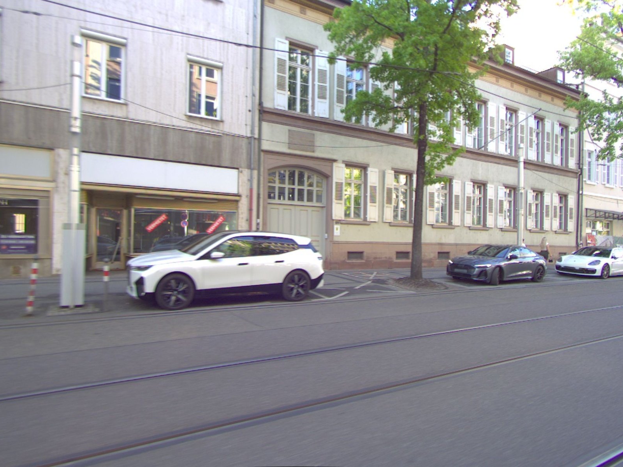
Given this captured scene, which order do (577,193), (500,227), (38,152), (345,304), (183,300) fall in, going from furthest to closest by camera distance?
(577,193) > (500,227) > (38,152) > (345,304) > (183,300)

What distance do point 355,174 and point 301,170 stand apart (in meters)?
6.20

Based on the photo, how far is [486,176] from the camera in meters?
22.3

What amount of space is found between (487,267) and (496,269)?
29.5 inches

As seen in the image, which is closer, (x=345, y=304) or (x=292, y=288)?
(x=345, y=304)

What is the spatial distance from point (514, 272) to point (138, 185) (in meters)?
14.3

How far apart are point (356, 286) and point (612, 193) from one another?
93.8 feet

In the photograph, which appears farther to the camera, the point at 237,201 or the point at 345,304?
the point at 237,201

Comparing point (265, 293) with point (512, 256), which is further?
point (512, 256)

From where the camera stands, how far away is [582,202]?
2796 cm

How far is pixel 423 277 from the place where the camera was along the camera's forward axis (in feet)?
43.7

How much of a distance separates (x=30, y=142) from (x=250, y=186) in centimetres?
695

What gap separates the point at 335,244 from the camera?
16725 millimetres

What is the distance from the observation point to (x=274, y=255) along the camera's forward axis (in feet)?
31.0

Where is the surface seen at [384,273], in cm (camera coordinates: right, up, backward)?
(291, -154, -1543)

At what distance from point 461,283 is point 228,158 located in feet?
30.6

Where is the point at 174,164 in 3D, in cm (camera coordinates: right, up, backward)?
(-478, 232, -1321)

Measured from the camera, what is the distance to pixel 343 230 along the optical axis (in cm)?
1704

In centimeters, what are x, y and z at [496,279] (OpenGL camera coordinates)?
(723, -174, -1528)

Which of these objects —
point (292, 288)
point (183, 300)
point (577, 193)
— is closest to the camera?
point (183, 300)

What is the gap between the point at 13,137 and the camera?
10.8 metres

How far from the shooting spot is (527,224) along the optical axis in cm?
2443

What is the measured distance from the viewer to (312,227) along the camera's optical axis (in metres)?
16.6
